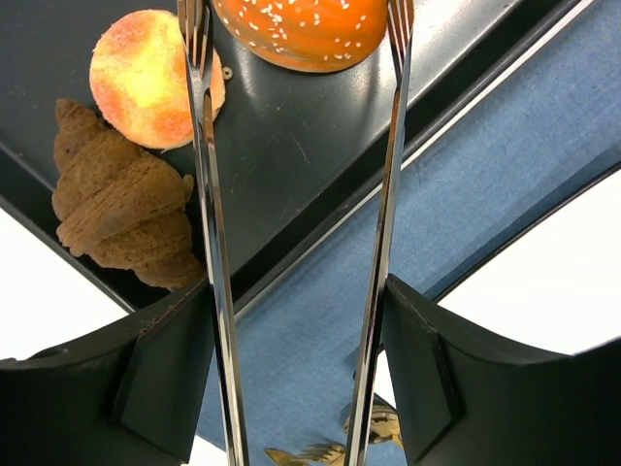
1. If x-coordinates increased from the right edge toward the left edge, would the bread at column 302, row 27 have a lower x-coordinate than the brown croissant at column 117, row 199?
yes
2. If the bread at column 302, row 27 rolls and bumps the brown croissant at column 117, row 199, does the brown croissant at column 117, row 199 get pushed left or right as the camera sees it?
left
